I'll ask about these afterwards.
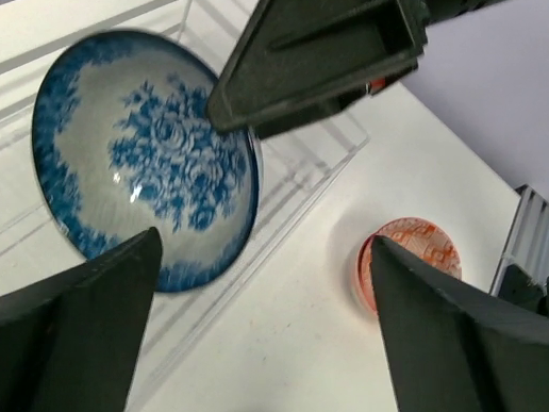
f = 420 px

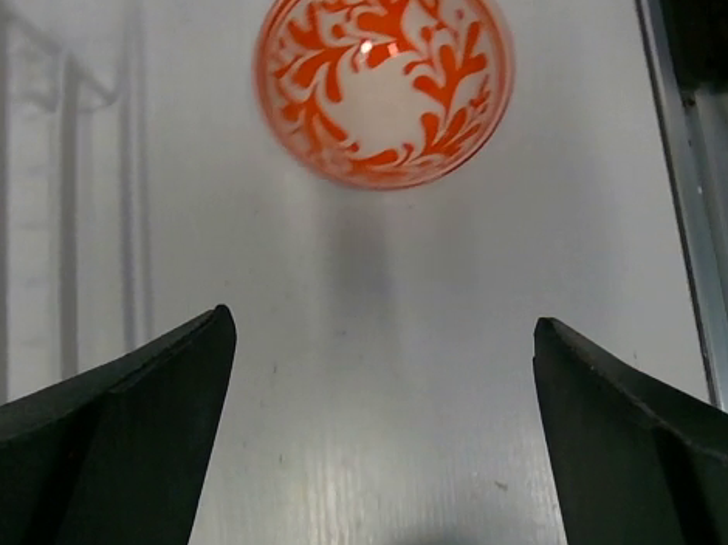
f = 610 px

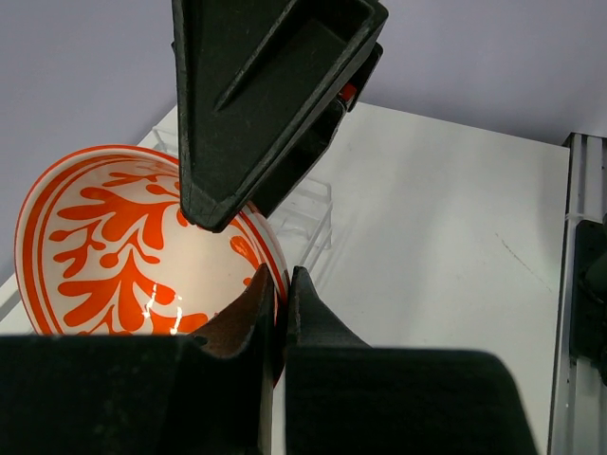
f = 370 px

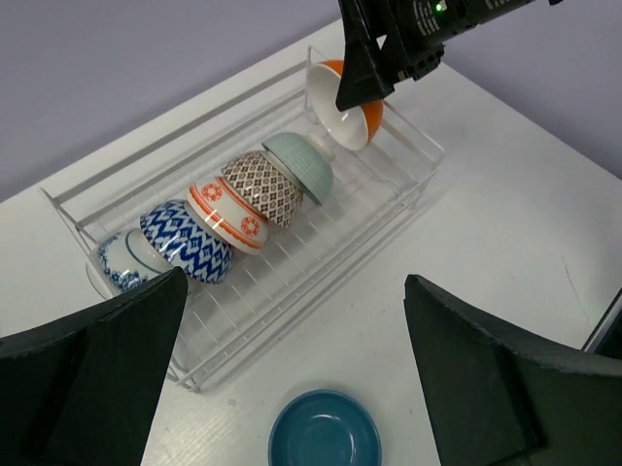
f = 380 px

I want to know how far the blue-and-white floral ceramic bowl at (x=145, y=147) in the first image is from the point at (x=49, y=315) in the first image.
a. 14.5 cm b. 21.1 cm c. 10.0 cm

a

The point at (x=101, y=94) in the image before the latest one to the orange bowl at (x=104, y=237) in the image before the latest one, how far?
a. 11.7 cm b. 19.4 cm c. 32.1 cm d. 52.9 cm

d

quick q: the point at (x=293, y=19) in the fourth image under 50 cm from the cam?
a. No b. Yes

a

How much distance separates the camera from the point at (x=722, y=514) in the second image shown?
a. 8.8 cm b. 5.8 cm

b

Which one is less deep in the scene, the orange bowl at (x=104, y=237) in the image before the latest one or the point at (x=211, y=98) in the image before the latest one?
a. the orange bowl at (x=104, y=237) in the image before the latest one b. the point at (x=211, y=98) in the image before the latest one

b

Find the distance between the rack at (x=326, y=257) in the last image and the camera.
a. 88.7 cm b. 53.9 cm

b

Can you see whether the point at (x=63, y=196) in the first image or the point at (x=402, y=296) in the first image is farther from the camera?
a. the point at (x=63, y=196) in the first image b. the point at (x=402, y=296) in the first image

a

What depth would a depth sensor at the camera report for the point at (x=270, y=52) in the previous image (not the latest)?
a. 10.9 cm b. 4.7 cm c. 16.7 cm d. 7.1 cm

a

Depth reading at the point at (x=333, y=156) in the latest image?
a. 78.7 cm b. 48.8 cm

b

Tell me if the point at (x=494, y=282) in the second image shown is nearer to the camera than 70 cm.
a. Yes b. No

a

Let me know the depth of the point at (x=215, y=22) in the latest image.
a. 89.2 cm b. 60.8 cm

b

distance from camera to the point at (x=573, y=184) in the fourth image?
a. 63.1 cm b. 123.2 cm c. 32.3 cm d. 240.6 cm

a

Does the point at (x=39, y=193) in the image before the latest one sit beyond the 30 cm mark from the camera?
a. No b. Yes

a

